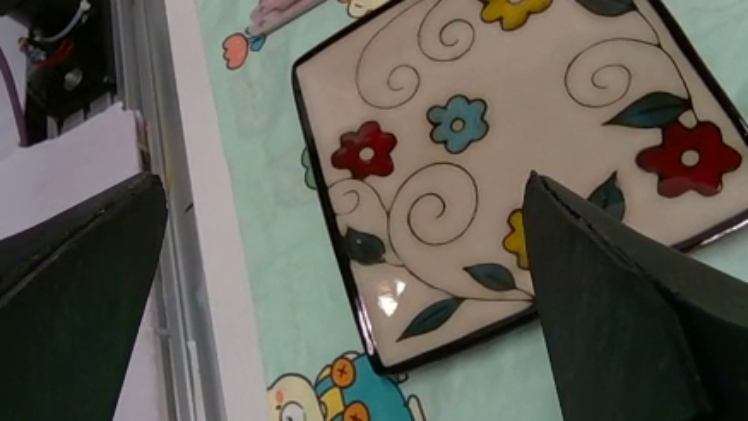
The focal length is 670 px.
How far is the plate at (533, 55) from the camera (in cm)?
35.2
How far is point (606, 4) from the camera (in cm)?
36.3
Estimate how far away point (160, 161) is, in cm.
49.3
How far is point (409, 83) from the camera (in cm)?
40.6
